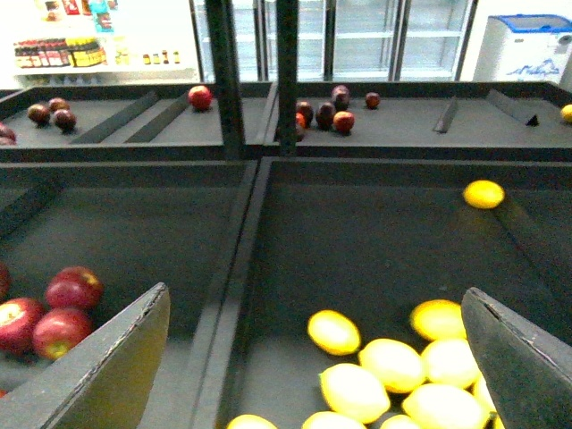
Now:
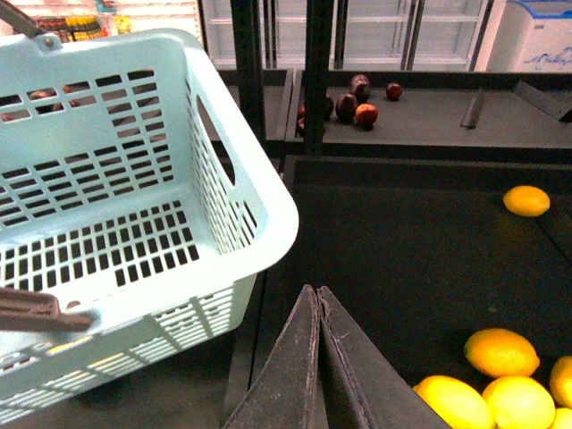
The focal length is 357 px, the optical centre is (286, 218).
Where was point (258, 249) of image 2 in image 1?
moved
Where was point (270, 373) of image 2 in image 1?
on the gripper
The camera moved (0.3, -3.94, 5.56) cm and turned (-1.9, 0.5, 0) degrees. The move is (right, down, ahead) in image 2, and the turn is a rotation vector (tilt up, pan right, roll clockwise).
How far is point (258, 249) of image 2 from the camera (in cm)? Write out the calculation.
Match in image 1: it moved, so can't triangulate
Depth ≈ 19.7 cm
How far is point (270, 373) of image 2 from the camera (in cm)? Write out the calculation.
Match in image 1: it moves with the camera, so can't triangulate
Depth ≈ 6.7 cm
